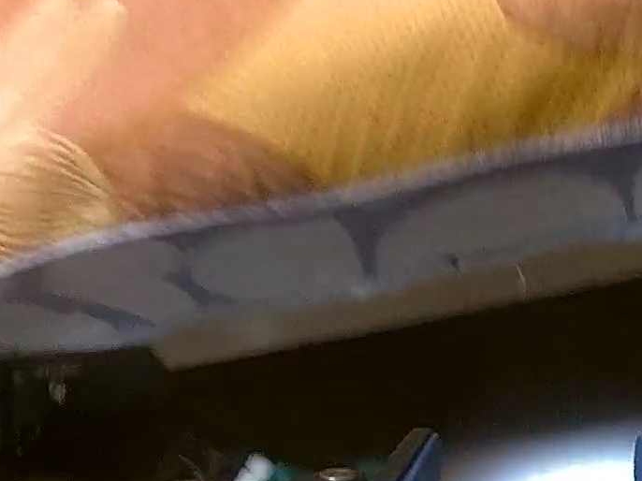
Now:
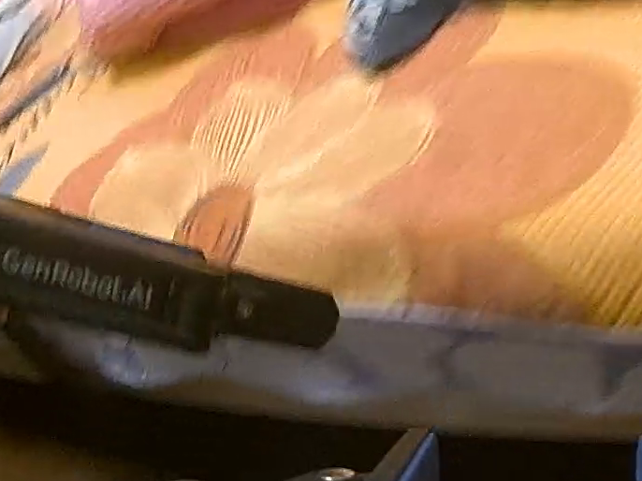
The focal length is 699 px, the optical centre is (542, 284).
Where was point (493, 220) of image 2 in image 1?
[178, 98]
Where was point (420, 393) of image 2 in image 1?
[185, 322]
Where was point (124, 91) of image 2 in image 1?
out of view
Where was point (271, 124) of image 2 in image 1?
out of view
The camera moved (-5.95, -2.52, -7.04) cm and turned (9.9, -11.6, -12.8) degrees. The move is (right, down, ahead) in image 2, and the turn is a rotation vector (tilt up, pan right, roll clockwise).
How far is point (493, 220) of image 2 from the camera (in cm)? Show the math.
Match in image 1: (178, 98)
Lens distortion: too large to triangulate
Estimated depth ≈ 38.6 cm
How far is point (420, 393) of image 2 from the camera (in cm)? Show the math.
Match in image 1: (185, 322)
Lens distortion: too large to triangulate
Estimated depth ≈ 50.0 cm
